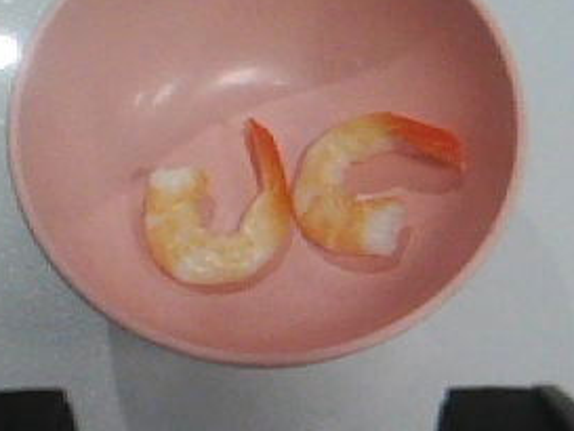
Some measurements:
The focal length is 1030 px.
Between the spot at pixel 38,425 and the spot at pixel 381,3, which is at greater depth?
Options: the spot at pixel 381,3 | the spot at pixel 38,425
the spot at pixel 381,3
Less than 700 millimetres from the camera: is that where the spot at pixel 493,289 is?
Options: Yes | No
Yes
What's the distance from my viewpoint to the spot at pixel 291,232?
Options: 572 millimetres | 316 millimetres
316 millimetres
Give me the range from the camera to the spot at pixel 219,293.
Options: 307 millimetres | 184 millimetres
307 millimetres
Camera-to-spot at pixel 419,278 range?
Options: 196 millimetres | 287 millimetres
287 millimetres
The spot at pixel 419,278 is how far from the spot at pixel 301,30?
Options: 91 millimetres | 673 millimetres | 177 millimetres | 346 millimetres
91 millimetres
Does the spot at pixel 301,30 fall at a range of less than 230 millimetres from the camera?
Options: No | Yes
No
